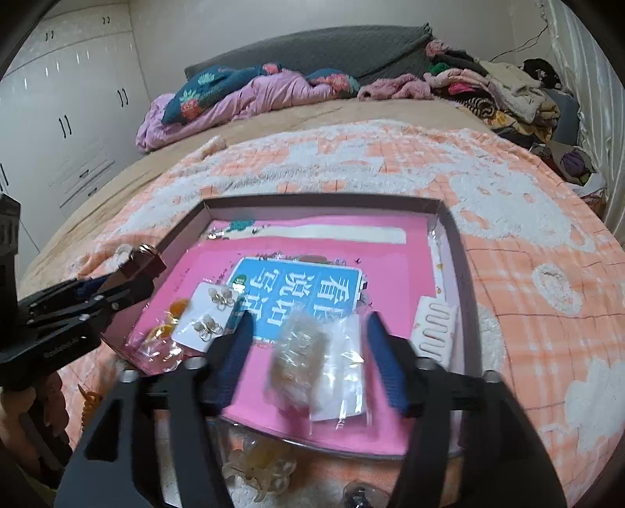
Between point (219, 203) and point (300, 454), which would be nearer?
point (300, 454)

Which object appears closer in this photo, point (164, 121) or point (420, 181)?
point (420, 181)

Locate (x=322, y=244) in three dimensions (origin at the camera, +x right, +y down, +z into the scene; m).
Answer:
(0.013, -0.013, 0.246)

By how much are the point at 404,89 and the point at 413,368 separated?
4.665 ft

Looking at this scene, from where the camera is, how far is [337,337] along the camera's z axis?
0.148m

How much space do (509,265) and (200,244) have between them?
35.6 cm

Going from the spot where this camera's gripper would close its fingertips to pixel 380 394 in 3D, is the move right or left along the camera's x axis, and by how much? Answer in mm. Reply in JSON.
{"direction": "right", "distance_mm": 44}

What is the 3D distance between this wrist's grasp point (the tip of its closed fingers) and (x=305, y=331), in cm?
2.6

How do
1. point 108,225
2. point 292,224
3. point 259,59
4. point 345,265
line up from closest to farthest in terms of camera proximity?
1. point 345,265
2. point 292,224
3. point 108,225
4. point 259,59

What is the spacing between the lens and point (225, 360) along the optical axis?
78 mm

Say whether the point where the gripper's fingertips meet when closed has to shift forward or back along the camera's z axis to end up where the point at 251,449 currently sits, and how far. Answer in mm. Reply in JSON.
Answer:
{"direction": "back", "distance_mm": 32}

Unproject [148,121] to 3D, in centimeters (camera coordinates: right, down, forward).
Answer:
(-112.2, -93.7, 118.0)

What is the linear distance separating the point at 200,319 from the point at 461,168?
1.473 ft

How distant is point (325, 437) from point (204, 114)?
5.117 feet

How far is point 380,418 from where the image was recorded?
0.119 m

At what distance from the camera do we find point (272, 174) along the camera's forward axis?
1.332 feet

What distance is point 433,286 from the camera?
187 mm

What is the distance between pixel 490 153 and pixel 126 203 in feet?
3.144

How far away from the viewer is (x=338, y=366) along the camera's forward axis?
0.439ft

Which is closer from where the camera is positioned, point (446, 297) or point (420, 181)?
point (446, 297)

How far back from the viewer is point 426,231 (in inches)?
9.15

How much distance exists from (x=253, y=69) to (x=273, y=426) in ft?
5.943

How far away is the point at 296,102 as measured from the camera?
1147 millimetres

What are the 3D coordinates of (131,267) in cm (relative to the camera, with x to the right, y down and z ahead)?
(-14.5, 0.9, 15.5)

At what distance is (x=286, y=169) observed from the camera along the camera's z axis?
0.418m

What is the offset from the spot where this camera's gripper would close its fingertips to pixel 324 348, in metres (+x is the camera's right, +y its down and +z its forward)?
(0.008, 0.021, 0.014)

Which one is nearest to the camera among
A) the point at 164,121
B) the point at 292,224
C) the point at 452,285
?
the point at 452,285
